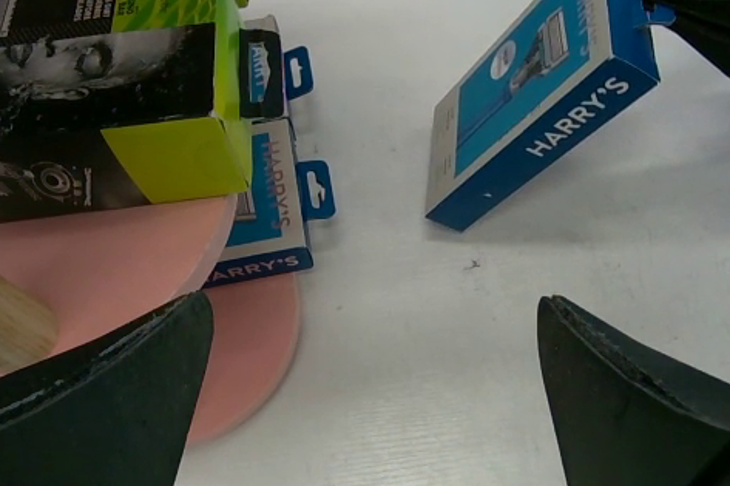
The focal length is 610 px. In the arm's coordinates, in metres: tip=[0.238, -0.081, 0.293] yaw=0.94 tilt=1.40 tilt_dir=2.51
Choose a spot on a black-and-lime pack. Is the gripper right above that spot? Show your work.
Black-and-lime pack: at (71, 88)
Where the gripper would land: (401, 475)
Error right in the picture ≈ -0.123 m
Error up in the picture ≈ 0.104 m
Picture right, in the arm's axes = (cos(yaw), sin(yaw)) = (cos(0.94), sin(0.94)) = (0.590, 0.808)
Picture up, in the arm's axes = (-sin(yaw), cos(yaw)) = (-0.808, 0.590)
Move = error right × picture right + error up × picture up = -0.123 × (0.590, 0.808) + 0.104 × (-0.808, 0.590) = (-0.157, -0.038) m
Goal = tip + move = (0.238, -0.081) + (-0.157, -0.038) = (0.081, -0.119) m
Length of the move = √((-0.157)² + (-0.038)²) = 0.162 m
Lined up (within 0.02 m)? 0.162 ≥ 0.02, so no
